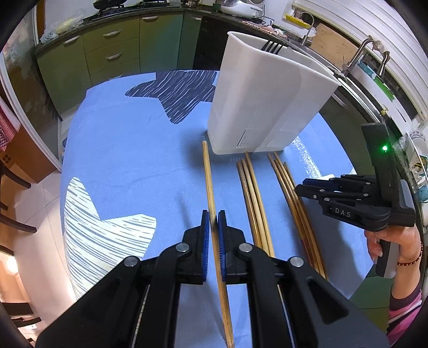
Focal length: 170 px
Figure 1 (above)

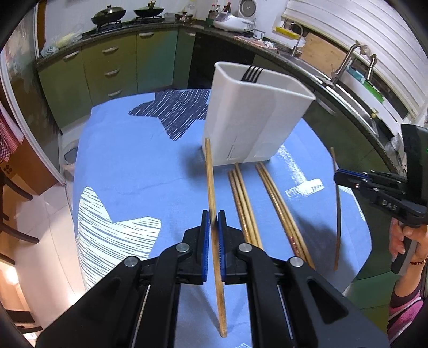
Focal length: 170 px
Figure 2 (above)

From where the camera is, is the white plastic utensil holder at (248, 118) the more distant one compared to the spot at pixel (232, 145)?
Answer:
no
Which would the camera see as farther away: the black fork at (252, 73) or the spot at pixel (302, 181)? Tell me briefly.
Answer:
The spot at pixel (302, 181), I'd say.
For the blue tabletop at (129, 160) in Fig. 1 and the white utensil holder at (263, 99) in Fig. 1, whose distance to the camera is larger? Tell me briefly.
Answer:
The blue tabletop lies farther out.
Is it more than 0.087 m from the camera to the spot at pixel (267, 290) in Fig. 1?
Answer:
no
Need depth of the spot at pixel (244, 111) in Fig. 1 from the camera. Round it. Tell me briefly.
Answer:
Maybe 0.16 m.
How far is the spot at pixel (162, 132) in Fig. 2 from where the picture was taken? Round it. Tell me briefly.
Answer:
I'd estimate 0.30 m.
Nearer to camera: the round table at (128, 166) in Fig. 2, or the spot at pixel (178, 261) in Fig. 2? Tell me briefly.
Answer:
The spot at pixel (178, 261) in Fig. 2 is nearer.
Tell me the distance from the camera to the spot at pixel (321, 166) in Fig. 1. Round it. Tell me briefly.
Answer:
I'd estimate 0.28 m.
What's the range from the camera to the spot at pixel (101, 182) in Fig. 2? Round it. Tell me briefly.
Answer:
Approximately 0.22 m.
